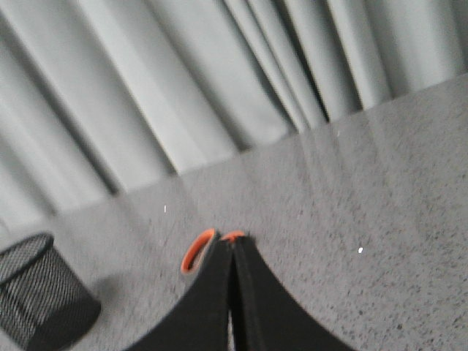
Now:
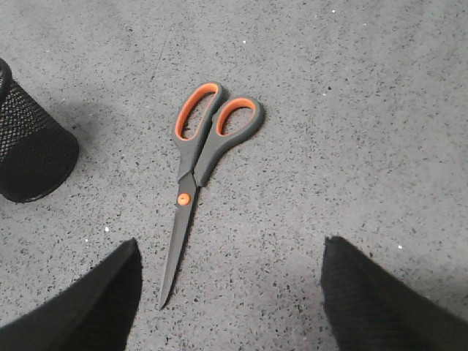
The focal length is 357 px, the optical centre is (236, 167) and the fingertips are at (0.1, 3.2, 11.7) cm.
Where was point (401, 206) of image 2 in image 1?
[377, 269]
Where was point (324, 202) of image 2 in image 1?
[311, 285]
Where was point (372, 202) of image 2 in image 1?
[352, 274]
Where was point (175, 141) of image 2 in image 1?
[181, 277]
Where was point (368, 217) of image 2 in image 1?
[351, 285]
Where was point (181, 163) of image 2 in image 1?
[186, 289]
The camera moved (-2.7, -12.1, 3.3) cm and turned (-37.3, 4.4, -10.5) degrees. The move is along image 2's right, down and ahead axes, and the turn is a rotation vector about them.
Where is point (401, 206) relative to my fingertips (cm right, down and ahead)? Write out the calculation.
In image 1: (377, 269)
Lens distortion: small
Without the rotation = (377, 269) rotated by (37.3, -4.4, 10.5) degrees = (348, 51)
Disparity in y = 51 − 206 = -155 px
Pixels from centre = 51 − 167 = -116 px
Depth = (focal length × move down − pixels from centre × move ahead) / disparity = (357 × (-12.1) − (-116) × 3.3) / (-155) = (-4319.7 − (-382.8)) / (-155) = -3936.9 / (-155) = 25.4 cm
Right of the camera ≈ 11.6 cm
Down from the camera ≈ 2.7 cm
Offset = (right, down, depth) − fingertips = (11.6, 2.7, 25.4) − (0.1, 3.2, 11.7) = (11.5, -0.5, 13.7) cm
Between the fingers? no
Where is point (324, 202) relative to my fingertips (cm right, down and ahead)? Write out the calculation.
In image 1: (311, 285)
Lens distortion: small
Without the rotation = (311, 285) rotated by (37.3, -4.4, 10.5) degrees = (281, 55)
Disparity in y = 55 − 202 = -147 px
Pixels from centre = 55 − 167 = -112 px
Depth = (focal length × move down − pixels from centre × move ahead) / disparity = (357 × (-12.1) − (-112) × 3.3) / (-147) = (-4319.7 − (-369.6)) / (-147) = -3950.1 / (-147) = 26.9 cm
Right of the camera = (x − centre x) × depth / focal length = (324 − 236) × 26.9 / 357 = 6.6 cm
Down from the camera = (y − centre y) × depth / focal length = (202 − 167) × 26.9 / 357 = 2.6 cm
Offset = (right, down, depth) − fingertips = (6.6, 2.6, 26.9) − (0.1, 3.2, 11.7) = (6.5, -0.6, 15.2) cm
Between the fingers? no
